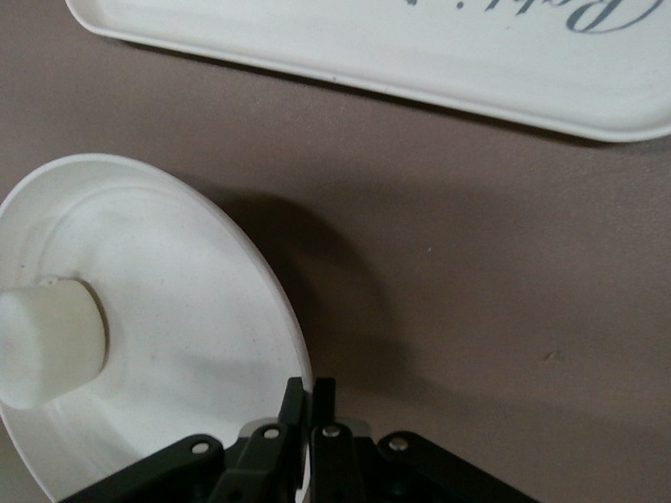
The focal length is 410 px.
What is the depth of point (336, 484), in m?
0.088
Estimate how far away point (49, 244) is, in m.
0.208
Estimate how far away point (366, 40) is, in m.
0.168
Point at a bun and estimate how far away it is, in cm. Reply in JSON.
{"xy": [47, 347], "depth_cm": 19.5}
